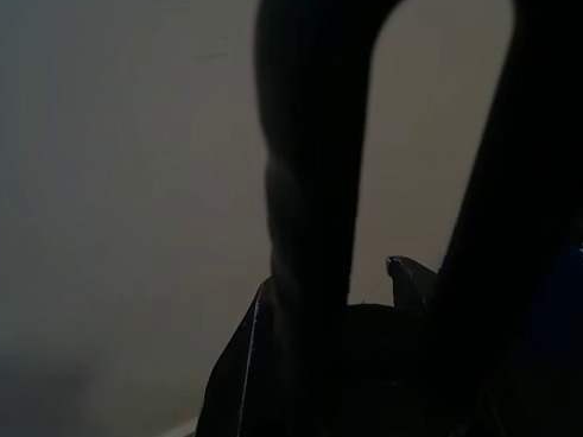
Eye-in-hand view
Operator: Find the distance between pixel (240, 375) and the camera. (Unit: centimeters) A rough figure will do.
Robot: 7 cm
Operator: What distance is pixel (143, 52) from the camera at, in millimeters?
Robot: 332 mm
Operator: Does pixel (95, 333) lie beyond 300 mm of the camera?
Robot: yep
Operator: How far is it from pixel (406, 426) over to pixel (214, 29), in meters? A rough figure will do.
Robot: 0.33 m
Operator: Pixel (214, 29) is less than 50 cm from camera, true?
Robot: yep
